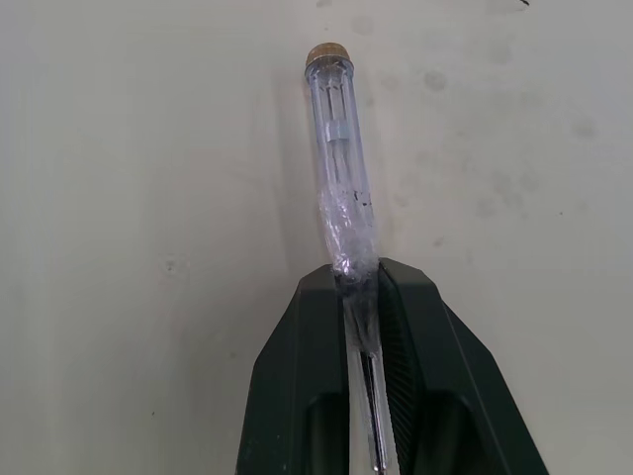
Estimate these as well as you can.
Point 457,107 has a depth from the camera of 12.2 cm.
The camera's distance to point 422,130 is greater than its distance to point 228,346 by 2.1 cm.
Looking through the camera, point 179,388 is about 9.4 cm away.
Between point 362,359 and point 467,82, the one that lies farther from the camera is point 467,82.
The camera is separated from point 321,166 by 10.1 cm.
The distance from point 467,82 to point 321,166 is 6.0 cm.
